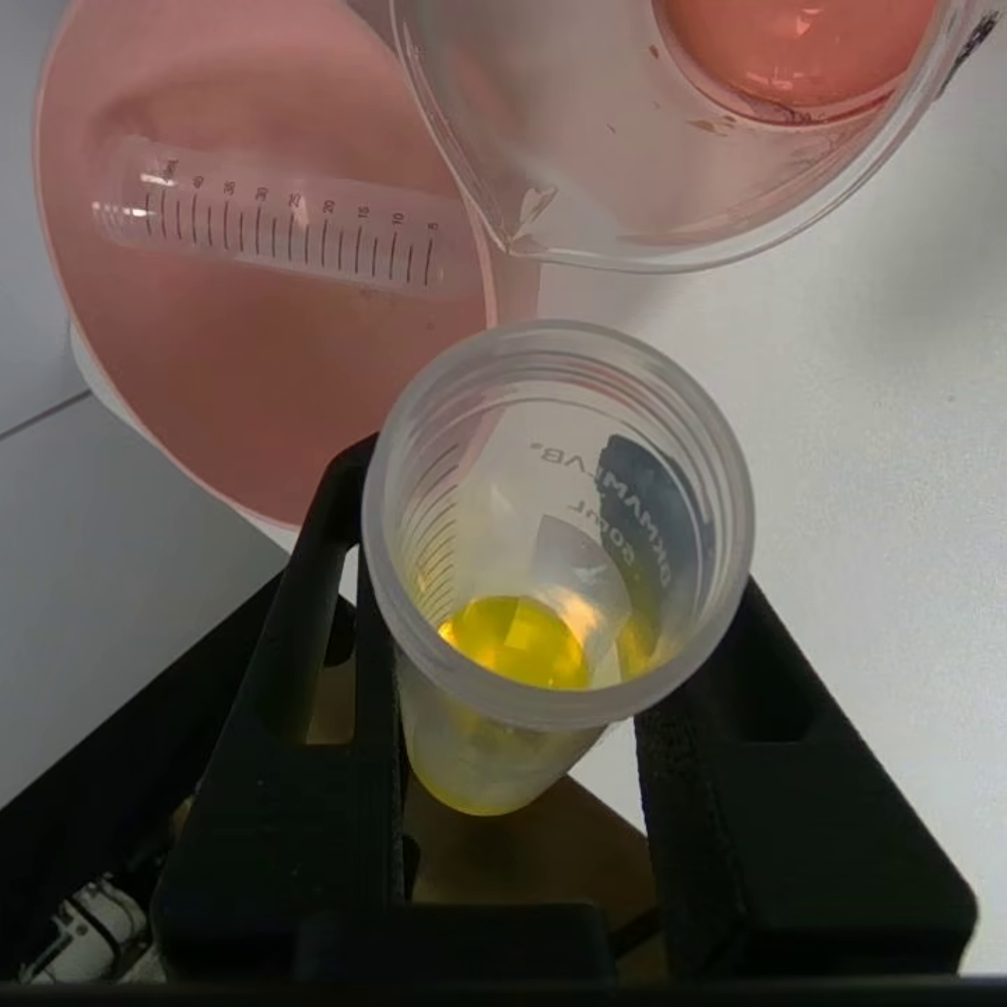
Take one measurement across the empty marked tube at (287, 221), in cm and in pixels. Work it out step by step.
Actual size ≈ 2.6 cm
Opposite edges: (280, 268), (296, 173)
Size in pixels = sqrt((296 - 280)^2 + (268 - 173)^2) = 96 px
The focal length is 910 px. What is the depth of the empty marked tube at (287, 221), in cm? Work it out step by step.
Depth = focal length * actual size / size in pixels = 910 * 2.6 / 96 = 24.6 cm
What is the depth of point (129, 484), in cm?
54.2
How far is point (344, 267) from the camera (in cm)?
24.9
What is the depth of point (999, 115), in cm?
19.2
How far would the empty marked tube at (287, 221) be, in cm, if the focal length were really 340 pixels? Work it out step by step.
Depth = focal length * actual size / size in pixels = 340 * 2.6 / 96 = 9.2 cm
